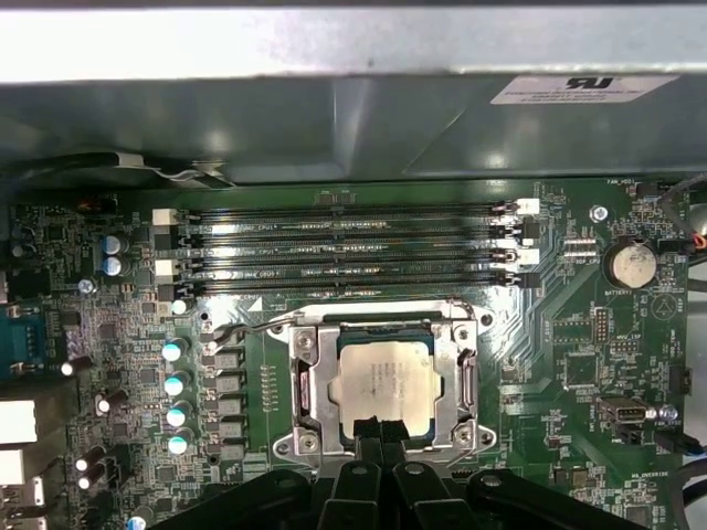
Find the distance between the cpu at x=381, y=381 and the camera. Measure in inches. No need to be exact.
8 inches

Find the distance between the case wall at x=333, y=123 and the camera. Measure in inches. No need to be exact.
4 inches

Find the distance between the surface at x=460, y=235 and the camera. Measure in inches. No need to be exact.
8 inches

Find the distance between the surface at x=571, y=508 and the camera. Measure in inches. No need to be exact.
4 inches

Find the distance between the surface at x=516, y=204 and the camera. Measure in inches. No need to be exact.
7 inches

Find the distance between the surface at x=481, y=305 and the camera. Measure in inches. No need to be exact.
8 inches

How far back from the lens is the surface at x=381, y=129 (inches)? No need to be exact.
4 inches

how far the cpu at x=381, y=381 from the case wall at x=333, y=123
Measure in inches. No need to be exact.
5 inches

